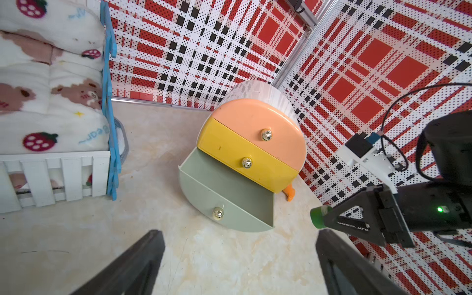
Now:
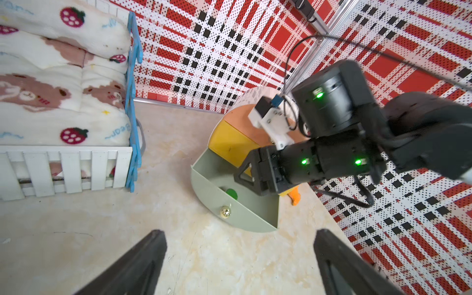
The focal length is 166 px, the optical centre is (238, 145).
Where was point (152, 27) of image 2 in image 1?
[129, 20]
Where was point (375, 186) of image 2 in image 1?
[367, 177]
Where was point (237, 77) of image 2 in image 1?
[225, 72]
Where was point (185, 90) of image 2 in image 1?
[171, 87]
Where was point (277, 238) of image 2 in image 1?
[273, 236]
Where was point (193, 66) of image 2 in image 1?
[178, 61]
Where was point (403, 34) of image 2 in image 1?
[390, 23]
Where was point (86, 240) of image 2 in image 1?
[61, 258]
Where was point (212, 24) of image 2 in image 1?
[195, 16]
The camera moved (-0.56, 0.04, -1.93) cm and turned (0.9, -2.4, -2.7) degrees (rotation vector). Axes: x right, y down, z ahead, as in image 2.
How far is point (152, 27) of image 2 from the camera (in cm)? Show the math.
Match in image 1: (129, 20)
Lens distortion: small, but non-square pixels can throw off triangulation
Estimated depth ≈ 44.1 cm
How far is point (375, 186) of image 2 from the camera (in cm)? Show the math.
Match in image 1: (367, 177)
Lens distortion: small
With the camera's turn undone = (367, 177) rotated by (-0.9, 2.4, 2.7) degrees = (377, 187)
Disparity in x = 377 - 375 = 2 px, too small to triangulate
Estimated depth ≈ 60.5 cm
